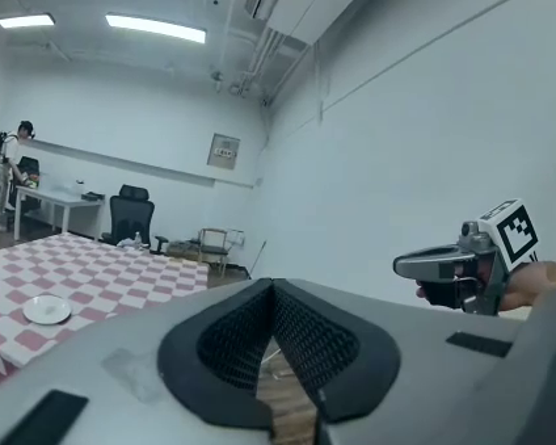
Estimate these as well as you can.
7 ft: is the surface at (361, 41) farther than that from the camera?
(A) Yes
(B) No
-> (B)
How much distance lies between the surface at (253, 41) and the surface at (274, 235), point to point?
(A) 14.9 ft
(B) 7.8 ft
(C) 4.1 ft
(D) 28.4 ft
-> (B)
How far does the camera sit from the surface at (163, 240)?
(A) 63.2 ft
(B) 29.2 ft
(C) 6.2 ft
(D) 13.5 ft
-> (C)
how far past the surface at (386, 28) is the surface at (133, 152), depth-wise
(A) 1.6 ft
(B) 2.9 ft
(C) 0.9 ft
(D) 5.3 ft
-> (D)
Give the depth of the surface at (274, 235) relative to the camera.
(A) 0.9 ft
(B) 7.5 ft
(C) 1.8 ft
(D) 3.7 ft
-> (B)
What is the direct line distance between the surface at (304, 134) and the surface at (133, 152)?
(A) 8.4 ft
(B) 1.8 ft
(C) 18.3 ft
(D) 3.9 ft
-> (A)
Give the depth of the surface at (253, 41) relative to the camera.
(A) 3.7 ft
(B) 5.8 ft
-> (B)
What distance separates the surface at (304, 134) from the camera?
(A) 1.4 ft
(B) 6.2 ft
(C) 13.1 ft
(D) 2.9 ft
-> (B)
